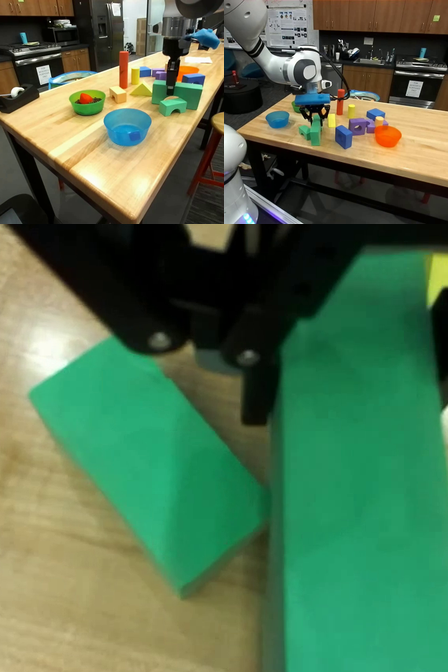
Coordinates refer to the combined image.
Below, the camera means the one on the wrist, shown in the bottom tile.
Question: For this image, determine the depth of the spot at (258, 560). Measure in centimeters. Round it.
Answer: It's roughly 18 centimeters from the lens.

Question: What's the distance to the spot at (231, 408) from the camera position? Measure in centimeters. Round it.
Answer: Looks like 20 centimeters.

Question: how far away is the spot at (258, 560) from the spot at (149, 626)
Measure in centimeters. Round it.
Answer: Around 4 centimeters.

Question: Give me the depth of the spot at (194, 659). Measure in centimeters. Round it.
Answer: About 17 centimeters.

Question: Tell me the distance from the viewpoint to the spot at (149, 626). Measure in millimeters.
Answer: Around 177 millimeters.

